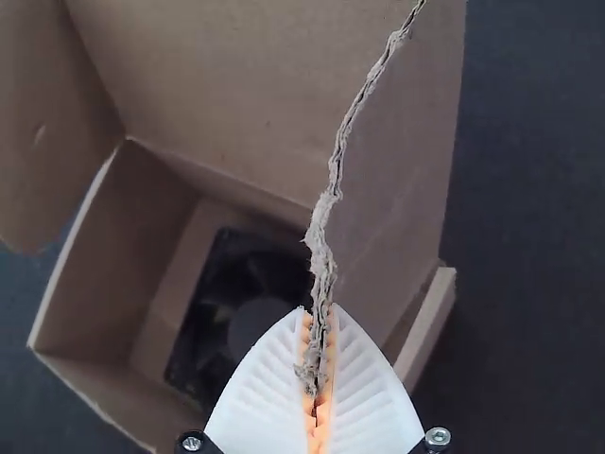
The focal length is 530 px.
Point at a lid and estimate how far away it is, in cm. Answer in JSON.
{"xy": [60, 125], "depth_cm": 20.2}
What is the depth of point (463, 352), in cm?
25.9
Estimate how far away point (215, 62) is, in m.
0.165
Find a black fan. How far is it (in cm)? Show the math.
Position in the image: (252, 281)
Edges: (210, 408), (272, 243)
Span in the image = √((272 - 210)² + (408 - 243)²) = 176 px
Physical span ≈ 9.6 cm
Distance = focal length × physical span / span in the image = 530 × 9.6 / 176 = 28.9 cm
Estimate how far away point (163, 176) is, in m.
0.283
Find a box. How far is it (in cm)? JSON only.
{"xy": [198, 111], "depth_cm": 19.8}
